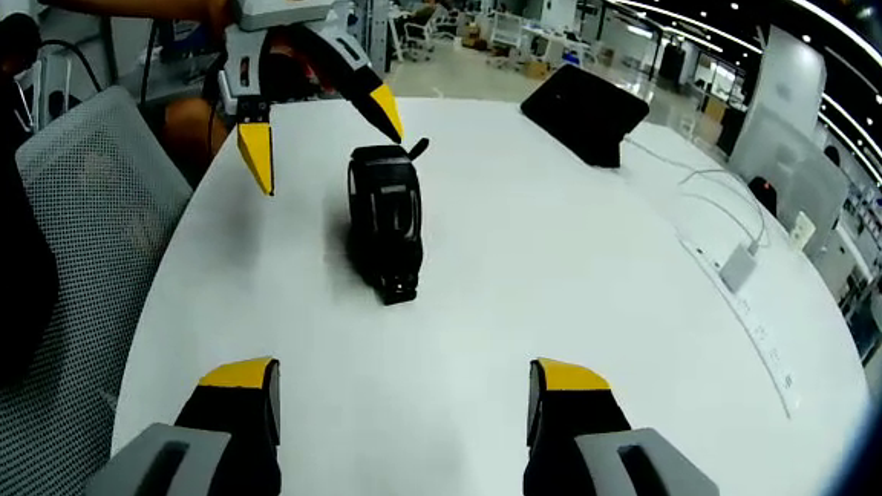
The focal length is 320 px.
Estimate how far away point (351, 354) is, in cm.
19.1
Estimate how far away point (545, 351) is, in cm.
19.8
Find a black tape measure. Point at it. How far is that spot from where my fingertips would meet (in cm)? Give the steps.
Where the fingertips would meet: pixel (415, 350), depth ≈ 12.5 cm
Black tape measure: pixel (382, 179), depth ≈ 21.4 cm
Forward = object depth - fingertip depth = 21.4 - 12.5 = 8.9 cm
Right of the fingertips ≈ -1.9 cm
Down from the fingertips ≈ -7.7 cm
Total distance = sqrt(forward^2 + right^2 + down^2) = sqrt(8.9^2 + (-1.9)^2 + (-7.7)^2) = 11.9 cm
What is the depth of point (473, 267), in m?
0.262
